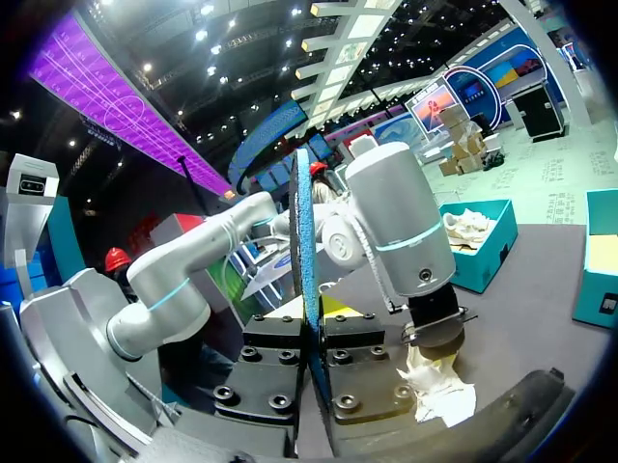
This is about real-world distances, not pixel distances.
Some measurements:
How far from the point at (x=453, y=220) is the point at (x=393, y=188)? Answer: About 0.66 m
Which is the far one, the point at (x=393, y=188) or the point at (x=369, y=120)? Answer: The point at (x=369, y=120)
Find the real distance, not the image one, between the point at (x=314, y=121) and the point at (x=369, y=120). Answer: About 2.44 m
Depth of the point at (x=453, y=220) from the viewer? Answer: About 0.68 m
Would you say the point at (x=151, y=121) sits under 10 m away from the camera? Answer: Yes
